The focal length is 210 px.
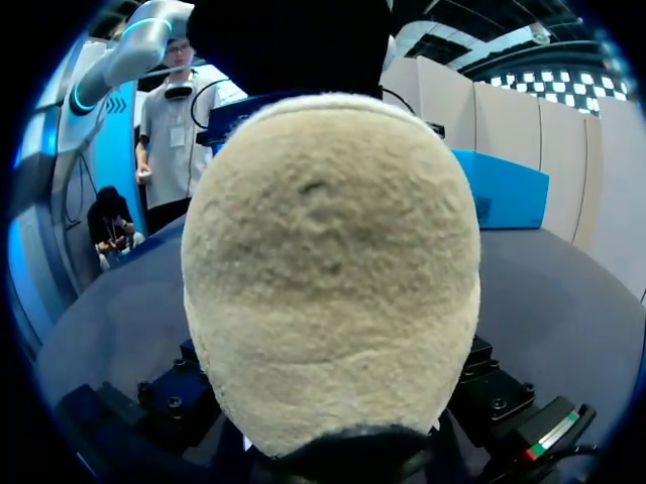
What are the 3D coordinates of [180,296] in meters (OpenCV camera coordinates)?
(-0.160, 0.050, 0.169)

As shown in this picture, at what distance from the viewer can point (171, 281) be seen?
0.630 feet

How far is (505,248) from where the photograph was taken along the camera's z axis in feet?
0.851

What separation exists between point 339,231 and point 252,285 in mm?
22

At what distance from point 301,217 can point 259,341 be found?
0.092 ft

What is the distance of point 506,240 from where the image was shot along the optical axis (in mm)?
286

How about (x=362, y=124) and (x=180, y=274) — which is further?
(x=180, y=274)

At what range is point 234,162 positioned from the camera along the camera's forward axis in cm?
4.2

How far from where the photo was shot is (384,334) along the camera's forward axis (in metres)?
0.042

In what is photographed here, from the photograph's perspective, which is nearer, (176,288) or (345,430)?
(345,430)

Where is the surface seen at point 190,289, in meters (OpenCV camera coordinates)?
(-0.042, 0.012, 0.049)

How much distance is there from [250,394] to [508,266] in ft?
0.974

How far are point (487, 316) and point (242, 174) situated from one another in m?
0.194

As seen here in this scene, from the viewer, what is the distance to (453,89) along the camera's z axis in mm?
1361

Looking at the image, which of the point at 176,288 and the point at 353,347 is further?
the point at 176,288

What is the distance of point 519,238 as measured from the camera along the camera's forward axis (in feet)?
0.969

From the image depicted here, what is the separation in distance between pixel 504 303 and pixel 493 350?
2.67 inches

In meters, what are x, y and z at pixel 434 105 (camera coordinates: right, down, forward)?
(0.841, -1.237, 1.394)

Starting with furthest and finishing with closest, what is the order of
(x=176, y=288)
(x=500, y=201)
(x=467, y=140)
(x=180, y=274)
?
1. (x=467, y=140)
2. (x=500, y=201)
3. (x=180, y=274)
4. (x=176, y=288)

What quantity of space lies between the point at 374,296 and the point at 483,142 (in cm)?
248.2

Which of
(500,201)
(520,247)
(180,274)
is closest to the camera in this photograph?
(180,274)

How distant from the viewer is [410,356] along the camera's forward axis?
4.3 cm

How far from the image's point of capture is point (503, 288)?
172 millimetres
